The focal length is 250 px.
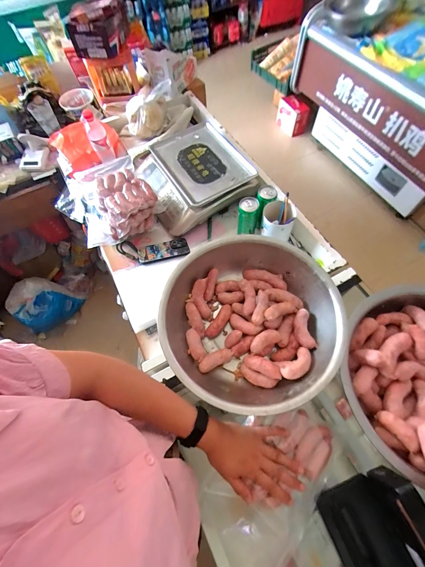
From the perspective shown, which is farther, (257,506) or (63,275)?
(63,275)

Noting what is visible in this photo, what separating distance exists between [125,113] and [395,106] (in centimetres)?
157.1

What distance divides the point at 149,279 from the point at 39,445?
1.865 feet

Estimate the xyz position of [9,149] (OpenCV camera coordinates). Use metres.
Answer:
(-0.840, -0.554, 1.037)

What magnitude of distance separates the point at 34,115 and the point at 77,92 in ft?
0.722

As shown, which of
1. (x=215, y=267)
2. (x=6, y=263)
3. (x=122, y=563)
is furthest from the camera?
(x=6, y=263)

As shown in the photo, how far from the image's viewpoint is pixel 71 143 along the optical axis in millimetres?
941

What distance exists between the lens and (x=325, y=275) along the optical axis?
537 millimetres

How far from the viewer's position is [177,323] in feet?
1.896

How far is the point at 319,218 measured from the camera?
2.087 m

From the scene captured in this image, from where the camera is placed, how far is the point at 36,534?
0.169 metres

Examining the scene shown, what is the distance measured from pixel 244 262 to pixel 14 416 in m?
0.531

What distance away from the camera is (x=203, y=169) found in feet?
2.695

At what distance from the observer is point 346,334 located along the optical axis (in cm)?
49.3

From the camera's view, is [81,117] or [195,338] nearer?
[195,338]

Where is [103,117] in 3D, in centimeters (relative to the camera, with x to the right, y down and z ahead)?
(-42.9, -65.4, 98.8)

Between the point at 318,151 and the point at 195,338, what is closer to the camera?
the point at 195,338

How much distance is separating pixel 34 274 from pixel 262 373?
1.549 metres

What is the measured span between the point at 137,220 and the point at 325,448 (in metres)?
0.730

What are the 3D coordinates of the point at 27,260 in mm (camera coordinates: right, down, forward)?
(-1072, -133, 1454)

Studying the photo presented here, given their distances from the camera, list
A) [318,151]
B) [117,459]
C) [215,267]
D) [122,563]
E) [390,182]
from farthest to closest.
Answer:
[318,151] > [390,182] > [215,267] > [117,459] > [122,563]

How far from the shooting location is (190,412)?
429mm

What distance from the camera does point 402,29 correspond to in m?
1.582
